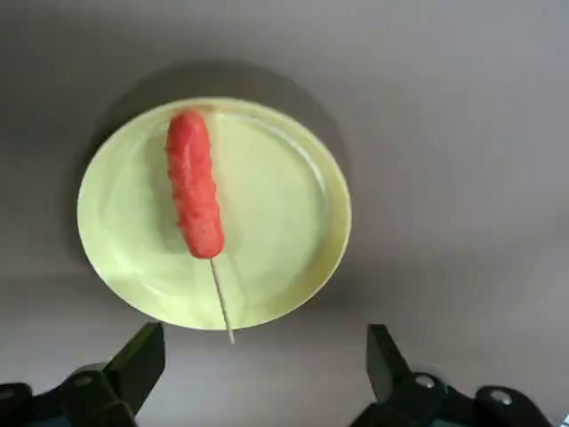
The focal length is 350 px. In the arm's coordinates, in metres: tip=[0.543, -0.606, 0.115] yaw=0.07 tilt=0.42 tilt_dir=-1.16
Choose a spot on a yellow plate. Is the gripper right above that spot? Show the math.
Yellow plate: pixel (275, 213)
Going straight down, the gripper lands at: (253, 209)
Error right in the image ~ 0.016 m
Error up in the image ~ -0.005 m
Image right, in the arm's axes = (cos(yaw), sin(yaw)) = (cos(0.07), sin(0.07)) = (0.998, 0.070)
Image up, in the arm's axes = (-sin(yaw), cos(yaw)) = (-0.070, 0.998)
Move = error right * image right + error up * image up = 0.016 * (0.998, 0.070) + (-0.005) * (-0.070, 0.998) = (0.016, -0.004) m
Goal = tip + move = (0.543, -0.606) + (0.016, -0.004) = (0.559, -0.610) m
Length of the move = sqrt(0.016**2 + (-0.004)**2) = 0.016 m
Lined up (within 0.02 m)? 0.016 < 0.02, so yes
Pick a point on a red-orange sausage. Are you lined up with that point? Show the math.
Red-orange sausage: pixel (195, 183)
Going straight down, the gripper lands at: (253, 209)
Error right in the image ~ -0.035 m
Error up in the image ~ 0.036 m
Image right, in the arm's axes = (cos(yaw), sin(yaw)) = (cos(0.07), sin(0.07)) = (0.998, 0.070)
Image up, in the arm's axes = (-sin(yaw), cos(yaw)) = (-0.070, 0.998)
Move = error right * image right + error up * image up = -0.035 * (0.998, 0.070) + 0.036 * (-0.070, 0.998) = (-0.037, 0.033) m
Goal = tip + move = (0.543, -0.606) + (-0.037, 0.033) = (0.506, -0.573) m
Length of the move = sqrt((-0.037)**2 + 0.033**2) = 0.050 m
Lined up (within 0.02 m)? 0.050 >= 0.02, so no
